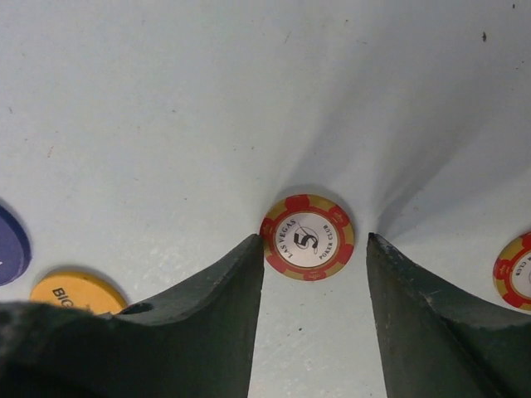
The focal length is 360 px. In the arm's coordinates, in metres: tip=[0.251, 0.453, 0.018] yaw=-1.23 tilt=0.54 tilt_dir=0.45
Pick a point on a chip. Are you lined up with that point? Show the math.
Chip: pixel (306, 231)
Spot straight below the gripper: (314, 239)
Offset right in the picture ≈ -0.003 m
Offset up in the picture ≈ 0.003 m
Picture right, in the arm's axes = (cos(yaw), sin(yaw)) = (cos(-1.23), sin(-1.23)) = (0.334, -0.942)
Picture up, in the arm's axes = (-sin(yaw), cos(yaw)) = (0.942, 0.334)
Move = offset right × picture right + offset up × picture up = -0.003 × (0.334, -0.942) + 0.003 × (0.942, 0.334) = (0.002, 0.004) m
Target = tip + move = (0.251, 0.453) + (0.002, 0.004) = (0.253, 0.457) m
Distance to move = √(0.002² + 0.004²) = 0.004 m
Lined up (within 0.02 m)? 0.004 < 0.02, so yes
